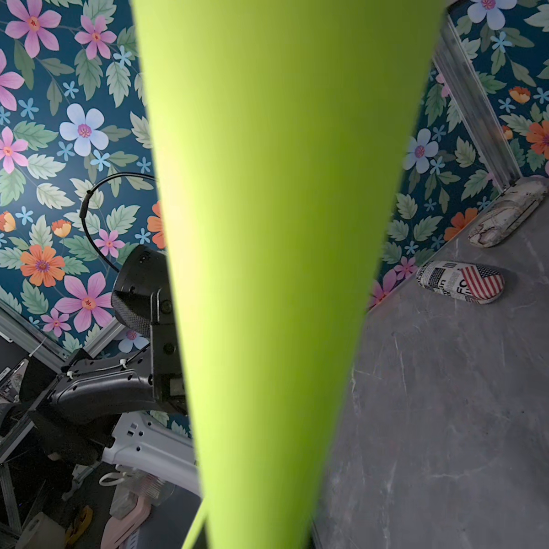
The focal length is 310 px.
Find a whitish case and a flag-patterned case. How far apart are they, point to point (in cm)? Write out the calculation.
Whitish case: pixel (507, 214), depth ≈ 59.2 cm
Flag-patterned case: pixel (462, 281), depth ≈ 56.8 cm
Gap across the image ≈ 15.7 cm
Depth gap = 59.2 - 56.8 = 2.4 cm
Distance = √(gap across the image² + depth gap²) = √(15.7² + 2.4²) = 15.9 cm
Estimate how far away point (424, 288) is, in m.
0.670
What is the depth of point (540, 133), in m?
0.603
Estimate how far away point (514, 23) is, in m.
0.507
